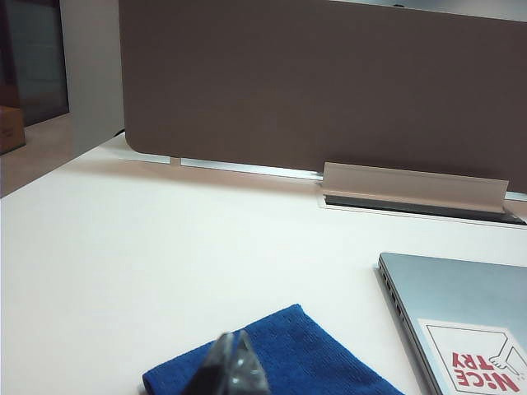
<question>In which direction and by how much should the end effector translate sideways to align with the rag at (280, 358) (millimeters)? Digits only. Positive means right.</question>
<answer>16</answer>
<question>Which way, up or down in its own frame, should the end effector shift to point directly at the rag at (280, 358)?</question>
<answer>down</answer>
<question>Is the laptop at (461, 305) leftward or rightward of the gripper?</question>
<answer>right</answer>
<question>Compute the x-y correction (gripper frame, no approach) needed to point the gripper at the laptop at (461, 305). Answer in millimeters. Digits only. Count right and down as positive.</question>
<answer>(211, 216)</answer>
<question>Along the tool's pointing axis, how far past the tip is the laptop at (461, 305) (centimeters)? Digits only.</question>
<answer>23.4</answer>
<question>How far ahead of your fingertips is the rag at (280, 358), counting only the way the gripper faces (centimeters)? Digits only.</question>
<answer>14.6</answer>
